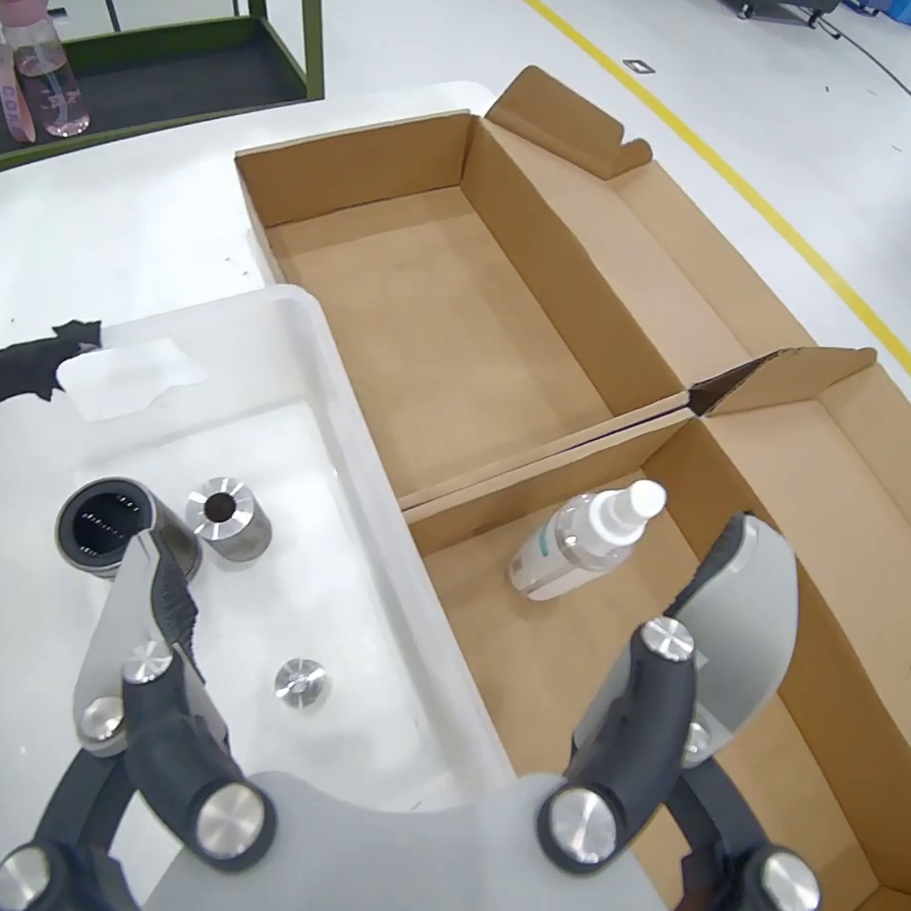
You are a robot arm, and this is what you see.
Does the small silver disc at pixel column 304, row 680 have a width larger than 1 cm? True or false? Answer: True
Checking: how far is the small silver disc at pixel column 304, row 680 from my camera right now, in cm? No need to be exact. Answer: 23 cm
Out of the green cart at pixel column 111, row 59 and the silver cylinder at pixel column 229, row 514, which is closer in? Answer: The silver cylinder
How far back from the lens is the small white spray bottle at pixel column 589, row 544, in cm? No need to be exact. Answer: 22 cm
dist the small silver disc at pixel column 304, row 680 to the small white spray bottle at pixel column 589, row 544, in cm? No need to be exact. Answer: 15 cm
